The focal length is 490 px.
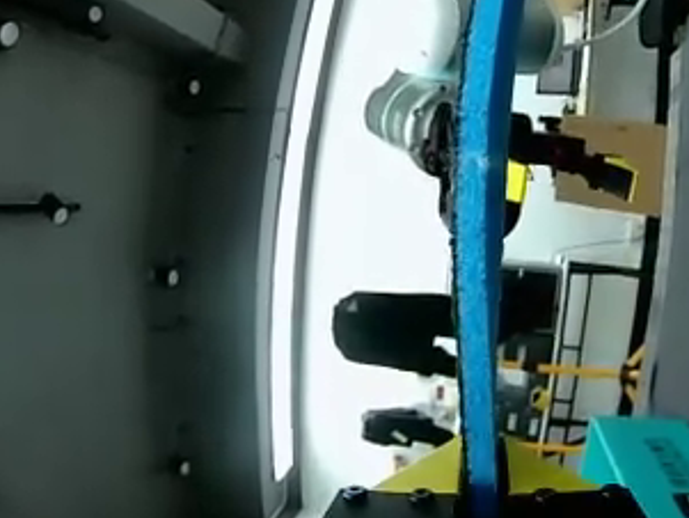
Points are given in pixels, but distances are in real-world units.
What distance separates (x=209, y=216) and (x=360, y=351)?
1.73 m

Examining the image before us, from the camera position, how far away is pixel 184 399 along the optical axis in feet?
11.68

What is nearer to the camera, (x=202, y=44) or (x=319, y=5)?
(x=202, y=44)

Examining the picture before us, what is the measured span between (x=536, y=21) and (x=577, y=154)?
0.23 meters

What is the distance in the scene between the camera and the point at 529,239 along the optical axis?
2974 millimetres

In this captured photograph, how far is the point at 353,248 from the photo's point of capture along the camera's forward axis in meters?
3.45

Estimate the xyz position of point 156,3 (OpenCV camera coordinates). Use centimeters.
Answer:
(-112.3, -133.7, 225.4)

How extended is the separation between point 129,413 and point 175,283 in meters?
0.96

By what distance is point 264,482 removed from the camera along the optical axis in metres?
3.40

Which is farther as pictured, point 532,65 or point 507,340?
point 507,340

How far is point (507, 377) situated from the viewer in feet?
8.75

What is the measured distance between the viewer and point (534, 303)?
255.0 centimetres

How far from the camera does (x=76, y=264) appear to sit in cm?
252.7

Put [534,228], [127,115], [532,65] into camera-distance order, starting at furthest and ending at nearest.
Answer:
1. [534,228]
2. [127,115]
3. [532,65]

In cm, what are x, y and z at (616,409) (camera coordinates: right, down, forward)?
(184.0, 107.7, 286.1)

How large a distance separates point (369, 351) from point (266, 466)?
174.1cm

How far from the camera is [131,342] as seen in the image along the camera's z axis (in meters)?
3.03

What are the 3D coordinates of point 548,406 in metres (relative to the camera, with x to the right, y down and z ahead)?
(1.140, 0.870, 2.521)

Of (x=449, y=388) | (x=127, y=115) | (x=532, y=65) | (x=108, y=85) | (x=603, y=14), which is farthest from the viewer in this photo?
(x=449, y=388)

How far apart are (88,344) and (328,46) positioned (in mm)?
2581

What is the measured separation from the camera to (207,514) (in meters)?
3.64

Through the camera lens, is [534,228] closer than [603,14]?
No

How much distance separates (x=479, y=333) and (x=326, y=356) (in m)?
3.60
